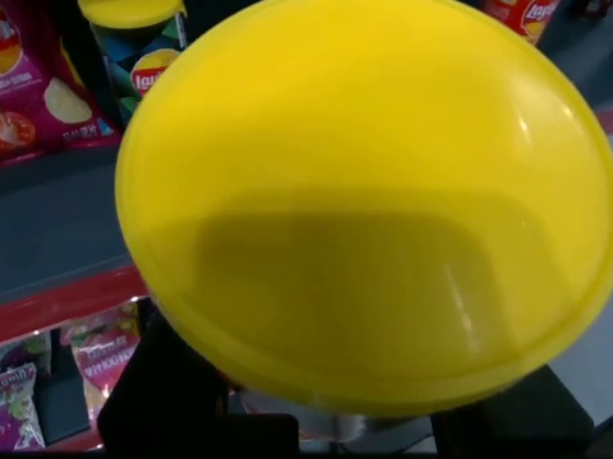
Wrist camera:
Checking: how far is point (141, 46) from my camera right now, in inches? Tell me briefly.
Point (141, 46) appears at a camera distance of 11.1 in.
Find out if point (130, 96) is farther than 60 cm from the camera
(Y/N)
N
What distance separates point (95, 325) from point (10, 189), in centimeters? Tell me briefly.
A straight line from point (95, 325) to point (10, 189) would be 35.8 cm long.
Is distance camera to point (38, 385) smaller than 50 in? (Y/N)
Y
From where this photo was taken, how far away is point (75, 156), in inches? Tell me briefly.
Relative to the camera, point (75, 156) sits at a depth of 18.4 in.
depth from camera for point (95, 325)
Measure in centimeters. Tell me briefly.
The distance between the lens and point (95, 325) is 71.7 cm.
